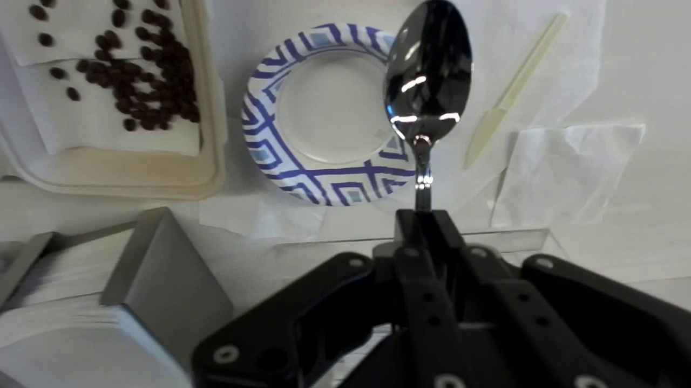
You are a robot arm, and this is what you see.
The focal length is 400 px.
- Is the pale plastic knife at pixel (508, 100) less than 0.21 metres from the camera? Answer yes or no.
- no
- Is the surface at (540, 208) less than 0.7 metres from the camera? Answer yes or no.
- yes
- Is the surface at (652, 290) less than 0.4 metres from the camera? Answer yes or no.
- no
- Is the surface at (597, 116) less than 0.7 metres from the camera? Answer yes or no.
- yes
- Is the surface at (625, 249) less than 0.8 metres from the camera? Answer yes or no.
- yes
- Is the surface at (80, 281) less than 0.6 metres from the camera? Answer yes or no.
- yes
